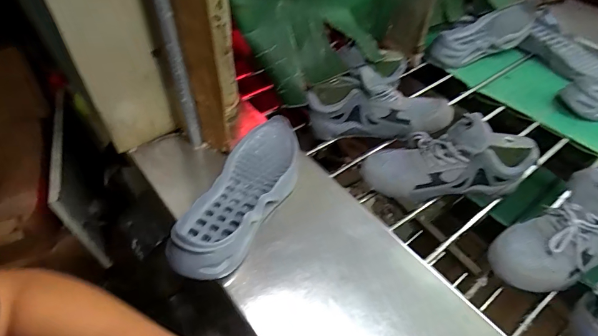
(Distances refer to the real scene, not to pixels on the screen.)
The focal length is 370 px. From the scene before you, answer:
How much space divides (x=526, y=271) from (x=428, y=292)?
0.138 m

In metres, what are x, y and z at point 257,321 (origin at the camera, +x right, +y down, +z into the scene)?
(-0.051, 0.185, 0.444)

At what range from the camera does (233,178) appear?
57.4 centimetres

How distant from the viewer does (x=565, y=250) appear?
483 mm

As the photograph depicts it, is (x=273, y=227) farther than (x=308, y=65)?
No

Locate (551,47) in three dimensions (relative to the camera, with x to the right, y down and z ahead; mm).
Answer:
(622, -298, 902)

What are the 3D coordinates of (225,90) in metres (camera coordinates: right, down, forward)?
(-0.123, -0.129, 0.614)

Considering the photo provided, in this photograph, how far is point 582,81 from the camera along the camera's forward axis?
761 millimetres

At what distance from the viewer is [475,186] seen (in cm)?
59.0

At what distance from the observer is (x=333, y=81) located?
0.656 metres

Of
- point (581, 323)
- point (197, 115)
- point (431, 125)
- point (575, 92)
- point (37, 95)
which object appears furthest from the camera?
point (37, 95)

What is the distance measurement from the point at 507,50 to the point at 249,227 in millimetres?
816

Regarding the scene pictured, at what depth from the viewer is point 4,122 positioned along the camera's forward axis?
1.068 m

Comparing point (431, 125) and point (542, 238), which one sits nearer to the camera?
point (542, 238)

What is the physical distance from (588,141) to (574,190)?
31.7 cm

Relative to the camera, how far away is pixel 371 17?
75.8 centimetres

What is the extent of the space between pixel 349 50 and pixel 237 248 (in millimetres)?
431

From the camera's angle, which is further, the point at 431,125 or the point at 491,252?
the point at 431,125

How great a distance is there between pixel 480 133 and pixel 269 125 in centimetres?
33.1

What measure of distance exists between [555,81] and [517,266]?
58.4 cm

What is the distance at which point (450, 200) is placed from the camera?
0.923 metres

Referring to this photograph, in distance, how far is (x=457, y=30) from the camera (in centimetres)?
92.4

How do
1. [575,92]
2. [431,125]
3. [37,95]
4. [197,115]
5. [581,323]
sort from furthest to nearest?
[37,95] → [575,92] → [431,125] → [197,115] → [581,323]
